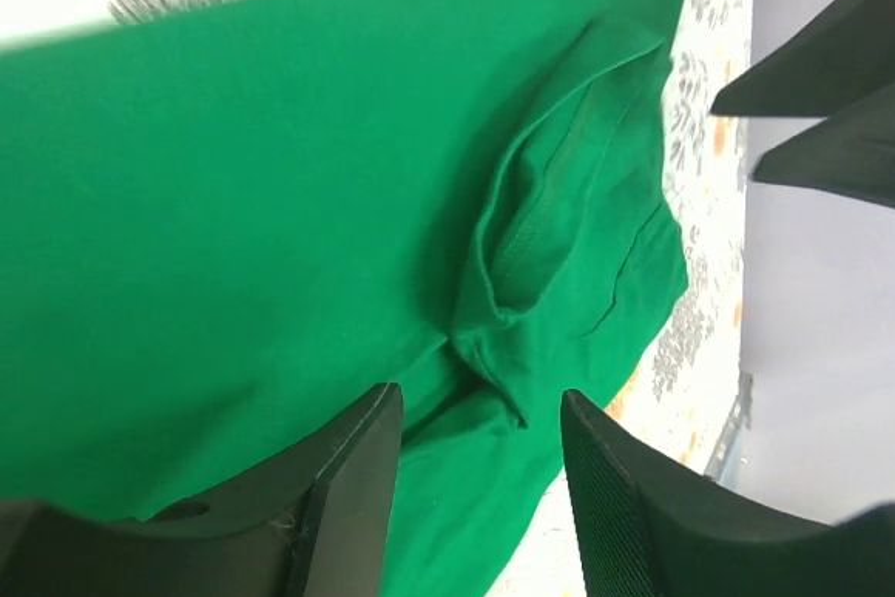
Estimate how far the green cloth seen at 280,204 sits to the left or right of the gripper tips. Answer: 5.0 centimeters to the left
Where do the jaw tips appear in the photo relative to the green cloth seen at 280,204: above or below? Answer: Below
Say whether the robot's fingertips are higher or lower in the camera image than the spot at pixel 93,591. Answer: Higher
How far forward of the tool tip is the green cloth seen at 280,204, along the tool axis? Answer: Roughly 4.0 centimeters
